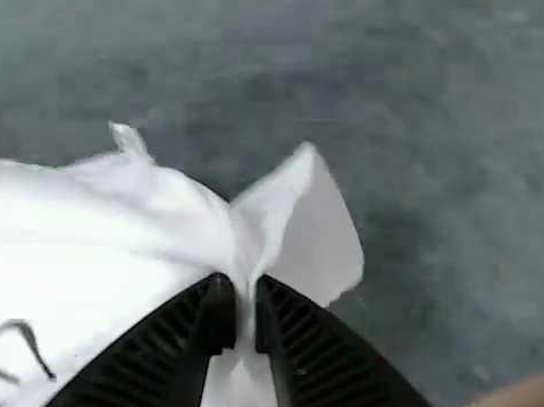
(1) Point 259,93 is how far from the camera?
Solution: 273mm
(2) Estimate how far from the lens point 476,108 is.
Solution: 279mm
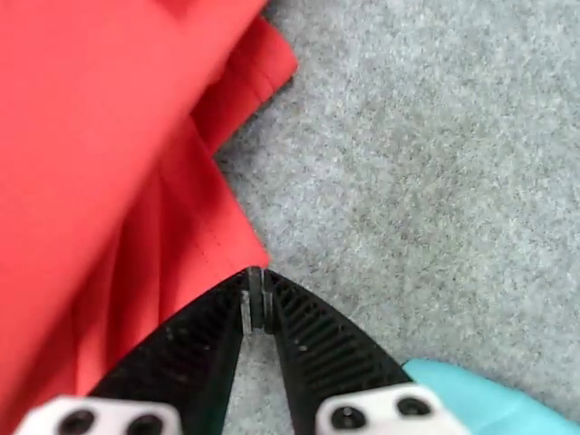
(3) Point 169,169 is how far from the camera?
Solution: 137mm
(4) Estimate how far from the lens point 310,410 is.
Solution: 78mm
